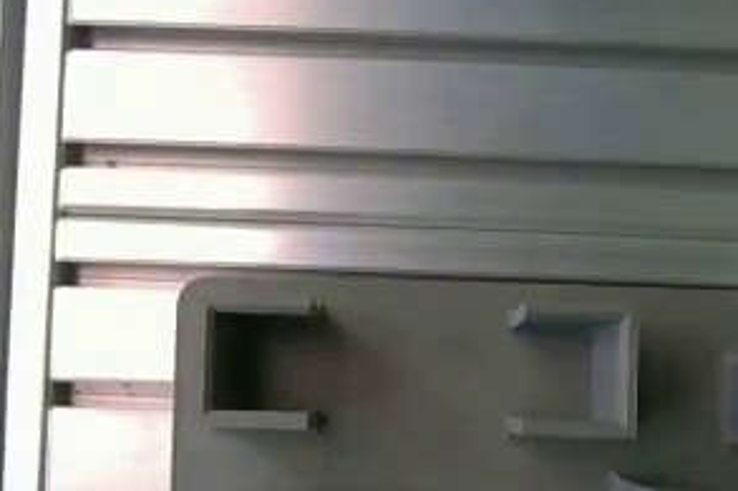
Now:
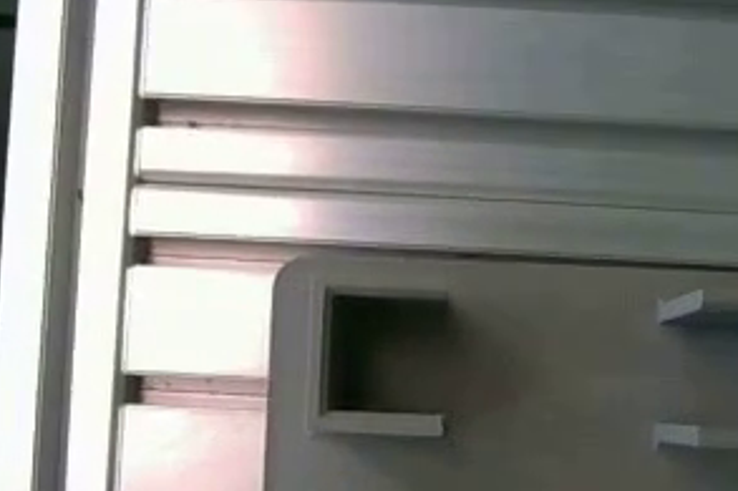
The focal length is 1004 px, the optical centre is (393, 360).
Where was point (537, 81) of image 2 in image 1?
[406, 122]
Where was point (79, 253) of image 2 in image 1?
[12, 277]
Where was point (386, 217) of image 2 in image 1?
[277, 242]
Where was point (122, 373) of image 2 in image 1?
[50, 381]
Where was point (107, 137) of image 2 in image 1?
[34, 176]
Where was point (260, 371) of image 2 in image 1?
[168, 376]
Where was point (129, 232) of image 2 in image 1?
[55, 259]
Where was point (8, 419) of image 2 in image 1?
out of view
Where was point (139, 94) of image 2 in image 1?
[62, 139]
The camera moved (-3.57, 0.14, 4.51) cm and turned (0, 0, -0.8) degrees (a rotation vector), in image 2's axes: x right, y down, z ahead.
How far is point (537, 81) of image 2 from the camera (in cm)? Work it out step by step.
Match in image 1: (406, 122)
Lens distortion: small
With the camera's turn undone = (406, 122) rotated by (0, 0, 0.8) degrees = (409, 122)
Parallax in x = 409 - 537 = -128 px
Pixels from centre = 409 - 393 = 16 px
Depth = (focal length * move right - pixels from centre * move ahead) / parallax = (1004 * (-3.57) - 16 * 4.51) / (-128) = (-3584.28 - 72.16) / (-128) = -3656.44 / (-128) = 28.6 cm
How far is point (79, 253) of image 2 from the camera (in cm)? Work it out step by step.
Match in image 1: (12, 277)
Lens distortion: small
With the camera's turn undone = (12, 277) rotated by (0, 0, 0.8) degrees = (13, 272)
Parallax in x = 13 - 79 = -66 px
Pixels from centre = 13 - 393 = -380 px
Depth = (focal length * move right - pixels from centre * move ahead) / parallax = (1004 * (-3.57) - (-380) * 4.51) / (-66) = (-3584.28 - (-1713.8)) / (-66) = -1870.48 / (-66) = 28.3 cm
